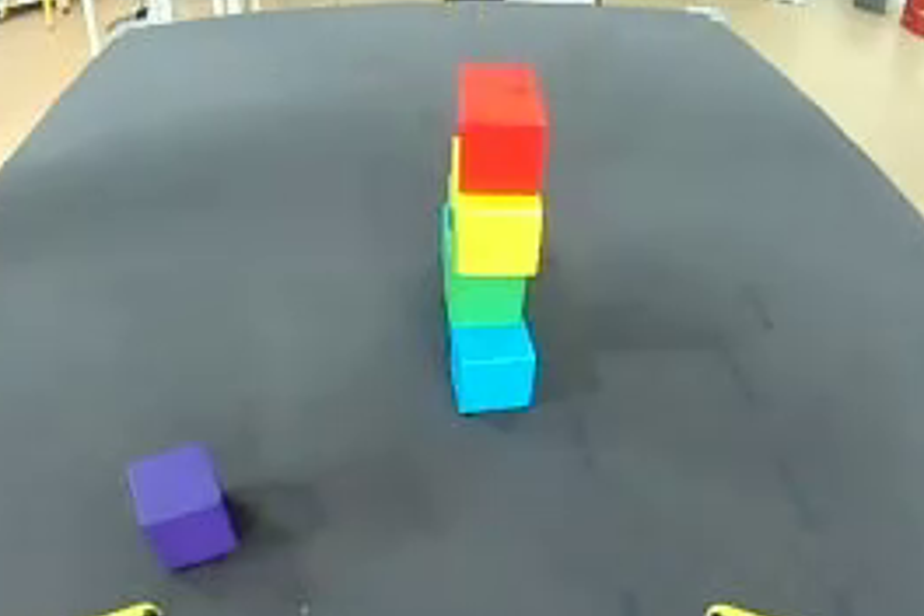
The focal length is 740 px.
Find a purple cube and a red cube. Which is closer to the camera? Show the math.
Purple cube: pixel (183, 523), depth: about 23.4 cm
Red cube: pixel (502, 106), depth: about 26.1 cm
Comparison: 23.4 < 26.1
Answer: purple cube
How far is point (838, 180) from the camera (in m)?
0.476
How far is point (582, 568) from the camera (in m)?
0.254
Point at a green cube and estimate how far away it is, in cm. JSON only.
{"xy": [481, 299], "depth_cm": 29.2}
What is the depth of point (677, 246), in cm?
40.3
